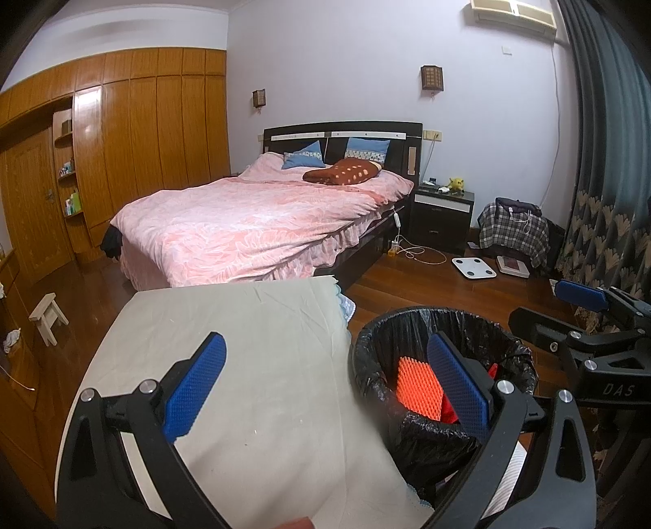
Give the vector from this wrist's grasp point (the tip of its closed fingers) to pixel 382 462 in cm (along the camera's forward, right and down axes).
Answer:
(11.0, 7.0, 21.3)

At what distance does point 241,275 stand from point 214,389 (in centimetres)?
48.1

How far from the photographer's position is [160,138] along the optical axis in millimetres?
2360

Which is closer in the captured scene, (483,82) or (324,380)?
(324,380)

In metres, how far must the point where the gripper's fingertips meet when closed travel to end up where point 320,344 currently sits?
0.326

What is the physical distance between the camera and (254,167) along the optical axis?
251.0cm

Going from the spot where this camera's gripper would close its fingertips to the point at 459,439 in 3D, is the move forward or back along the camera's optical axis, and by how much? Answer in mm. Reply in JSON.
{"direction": "forward", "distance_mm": 90}

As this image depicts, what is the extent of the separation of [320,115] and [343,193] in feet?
4.942

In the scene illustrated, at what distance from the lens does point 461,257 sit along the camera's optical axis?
1.808 metres

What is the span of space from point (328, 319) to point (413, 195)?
1.660 meters

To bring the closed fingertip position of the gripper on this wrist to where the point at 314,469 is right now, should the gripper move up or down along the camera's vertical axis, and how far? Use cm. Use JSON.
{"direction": "down", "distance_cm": 21.5}

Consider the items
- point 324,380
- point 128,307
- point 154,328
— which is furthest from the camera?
point 128,307

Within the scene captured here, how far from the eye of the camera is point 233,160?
3400 millimetres

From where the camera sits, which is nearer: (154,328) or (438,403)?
(438,403)

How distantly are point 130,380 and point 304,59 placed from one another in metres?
3.150

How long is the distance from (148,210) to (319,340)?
4.942 ft

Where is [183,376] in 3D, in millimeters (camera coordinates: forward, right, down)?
(71, -50, 38)

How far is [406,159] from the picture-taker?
2036mm

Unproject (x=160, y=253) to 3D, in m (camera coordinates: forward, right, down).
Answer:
(0.764, -0.609, -0.050)

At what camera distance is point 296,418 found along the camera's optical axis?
30.4 cm

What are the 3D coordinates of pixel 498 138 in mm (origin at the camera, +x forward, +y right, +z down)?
(1531, 1440, -1087)

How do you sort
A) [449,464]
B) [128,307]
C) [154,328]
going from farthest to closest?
[128,307] → [154,328] → [449,464]

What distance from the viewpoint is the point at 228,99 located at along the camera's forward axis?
2.954 m

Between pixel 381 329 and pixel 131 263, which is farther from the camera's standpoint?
pixel 131 263

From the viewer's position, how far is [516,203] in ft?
5.122

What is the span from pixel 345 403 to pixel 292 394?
0.081 metres

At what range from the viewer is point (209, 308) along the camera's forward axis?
20.76 inches
